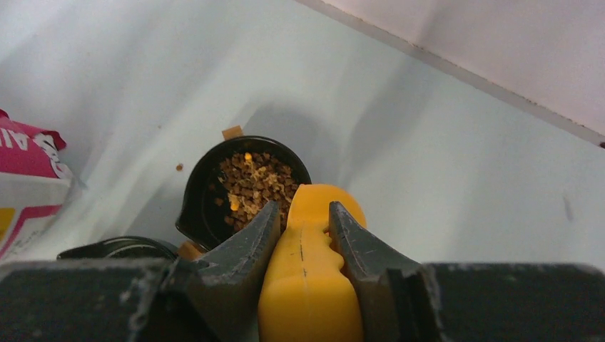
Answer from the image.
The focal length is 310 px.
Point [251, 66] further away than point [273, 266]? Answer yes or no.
yes
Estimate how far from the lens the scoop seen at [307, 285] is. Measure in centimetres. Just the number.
6.9
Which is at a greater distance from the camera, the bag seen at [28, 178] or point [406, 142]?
point [406, 142]
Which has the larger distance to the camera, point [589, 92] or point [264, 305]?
point [589, 92]
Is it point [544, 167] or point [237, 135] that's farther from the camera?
point [544, 167]
